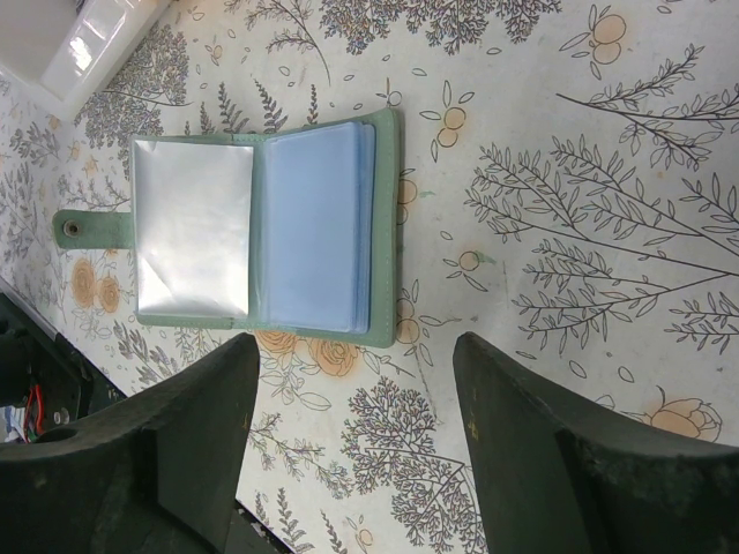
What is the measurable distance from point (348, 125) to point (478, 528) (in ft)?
0.59

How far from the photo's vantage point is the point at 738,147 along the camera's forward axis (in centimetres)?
15.3

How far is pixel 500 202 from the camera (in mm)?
195

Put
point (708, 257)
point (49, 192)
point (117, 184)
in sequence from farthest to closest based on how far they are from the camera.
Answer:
point (49, 192), point (117, 184), point (708, 257)

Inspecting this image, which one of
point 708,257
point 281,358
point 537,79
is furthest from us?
point 281,358

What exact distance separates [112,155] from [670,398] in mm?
369

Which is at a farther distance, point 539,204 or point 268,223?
point 268,223

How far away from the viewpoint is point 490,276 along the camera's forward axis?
0.648 ft

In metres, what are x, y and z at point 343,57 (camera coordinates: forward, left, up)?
(0.237, 0.013, 0.104)

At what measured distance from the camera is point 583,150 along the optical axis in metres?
0.18

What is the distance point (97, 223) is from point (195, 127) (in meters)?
0.08

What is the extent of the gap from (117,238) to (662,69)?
0.27 meters

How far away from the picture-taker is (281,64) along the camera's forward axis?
260 mm

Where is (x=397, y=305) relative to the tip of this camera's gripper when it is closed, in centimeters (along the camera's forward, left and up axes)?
(7.3, -1.7, 0.7)

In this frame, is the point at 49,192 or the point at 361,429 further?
the point at 49,192

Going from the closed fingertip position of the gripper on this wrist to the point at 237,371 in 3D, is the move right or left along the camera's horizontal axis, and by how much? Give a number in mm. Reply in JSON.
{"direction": "left", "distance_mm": 28}

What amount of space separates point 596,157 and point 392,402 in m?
0.13

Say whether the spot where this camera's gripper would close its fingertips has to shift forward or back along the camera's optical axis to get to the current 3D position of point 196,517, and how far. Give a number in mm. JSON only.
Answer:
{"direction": "back", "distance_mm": 57}

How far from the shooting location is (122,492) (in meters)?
0.06

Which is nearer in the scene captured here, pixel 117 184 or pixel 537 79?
pixel 537 79

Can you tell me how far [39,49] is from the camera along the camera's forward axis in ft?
1.12

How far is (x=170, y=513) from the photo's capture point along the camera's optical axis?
0.08m

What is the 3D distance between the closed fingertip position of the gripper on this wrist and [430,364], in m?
0.07

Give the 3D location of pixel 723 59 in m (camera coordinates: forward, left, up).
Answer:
(0.154, -0.108, 0.067)

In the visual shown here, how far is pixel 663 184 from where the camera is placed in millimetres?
164

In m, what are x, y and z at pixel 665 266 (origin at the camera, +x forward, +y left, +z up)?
(0.164, -0.096, 0.004)
